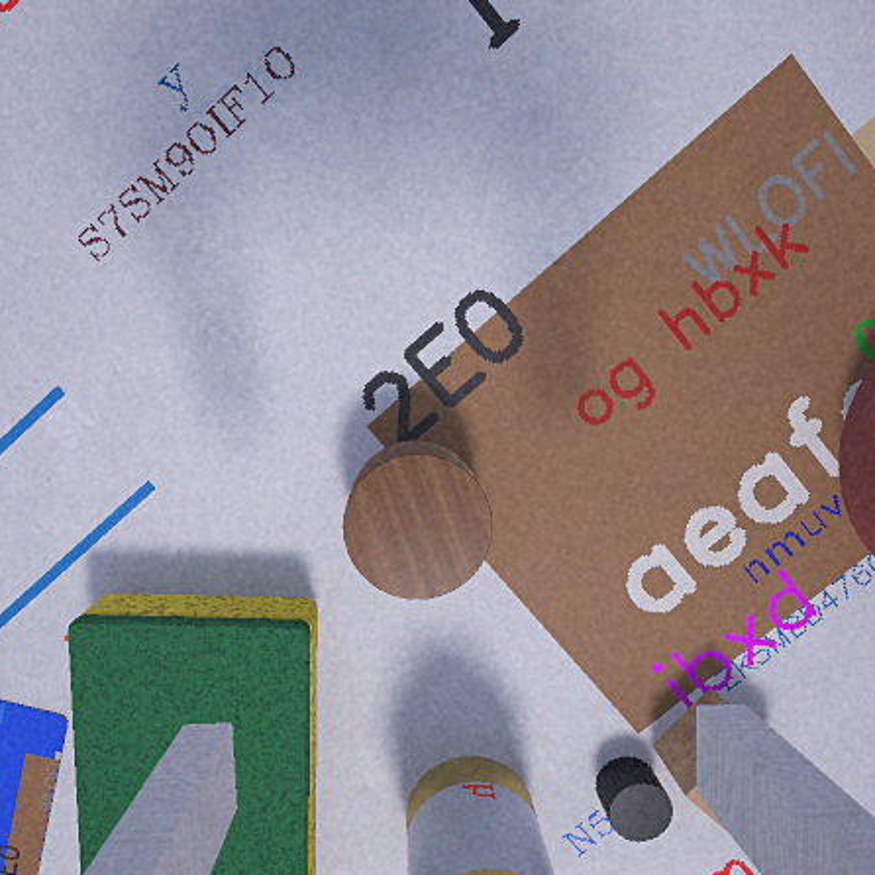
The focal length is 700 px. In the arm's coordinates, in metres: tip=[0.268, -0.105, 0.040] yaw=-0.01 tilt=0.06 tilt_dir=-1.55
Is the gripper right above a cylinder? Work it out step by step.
Cylinder: at (416, 520)
Where the gripper would land: (435, 585)
Error right in the picture ≈ -0.006 m
Error up in the picture ≈ 0.029 m
Picture right, in the arm's axes = (cos(yaw), sin(yaw)) = (cos(-0.01), sin(-0.01)) = (1.000, -0.010)
Picture up, in the arm's axes = (-sin(yaw), cos(yaw)) = (0.010, 1.000)
Move = error right × picture right + error up × picture up = -0.006 × (1.000, -0.010) + 0.029 × (0.010, 1.000) = (-0.006, 0.029) m
Target = tip + move = (0.268, -0.105) + (-0.006, 0.029) = (0.262, -0.076) m
Distance to move = √((-0.006)² + 0.029²) = 0.030 m
Lined up (within 0.02 m)? 0.030 ≥ 0.02, so no
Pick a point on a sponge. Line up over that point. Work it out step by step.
Sponge: at (206, 677)
Where the gripper would land: (435, 585)
Error right in the picture ≈ -0.070 m
Error up in the picture ≈ -0.018 m
Picture right, in the arm's axes = (cos(yaw), sin(yaw)) = (cos(-0.01), sin(-0.01)) = (1.000, -0.010)
Picture up, in the arm's axes = (-sin(yaw), cos(yaw)) = (0.010, 1.000)
Move = error right × picture right + error up × picture up = -0.070 × (1.000, -0.010) + (-0.018) × (0.010, 1.000) = (-0.070, -0.017) m
Target = tip + move = (0.268, -0.105) + (-0.070, -0.017) = (0.198, -0.122) m
Distance to move = √((-0.070)² + (-0.017)²) = 0.072 m
Already lined up (within 0.02 m)? 0.072 ≥ 0.02, so no
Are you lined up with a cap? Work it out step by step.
Cap: at (634, 799)
Where the gripper would land: (435, 585)
Error right in the picture ≈ 0.062 m
Error up in the picture ≈ -0.069 m
Picture right, in the arm's axes = (cos(yaw), sin(yaw)) = (cos(-0.01), sin(-0.01)) = (1.000, -0.010)
Picture up, in the arm's axes = (-sin(yaw), cos(yaw)) = (0.010, 1.000)
Move = error right × picture right + error up × picture up = 0.062 × (1.000, -0.010) + (-0.069) × (0.010, 1.000) = (0.061, -0.070) m
Target = tip + move = (0.268, -0.105) + (0.061, -0.070) = (0.329, -0.175) m
Distance to move = √(0.061² + (-0.070)²) = 0.093 m
Lined up (within 0.02 m)? 0.093 ≥ 0.02, so no
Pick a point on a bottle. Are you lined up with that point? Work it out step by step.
Bottle: at (479, 858)
Where the gripper would land: (435, 585)
Error right in the picture ≈ 0.008 m
Error up in the picture ≈ -0.062 m
Picture right, in the arm's axes = (cos(yaw), sin(yaw)) = (cos(-0.01), sin(-0.01)) = (1.000, -0.010)
Picture up, in the arm's axes = (-sin(yaw), cos(yaw)) = (0.010, 1.000)
Move = error right × picture right + error up × picture up = 0.008 × (1.000, -0.010) + (-0.062) × (0.010, 1.000) = (0.007, -0.062) m
Target = tip + move = (0.268, -0.105) + (0.007, -0.062) = (0.275, -0.167) m
Distance to move = √(0.007² + (-0.062)²) = 0.062 m
Lined up (within 0.02 m)? 0.062 ≥ 0.02, so no
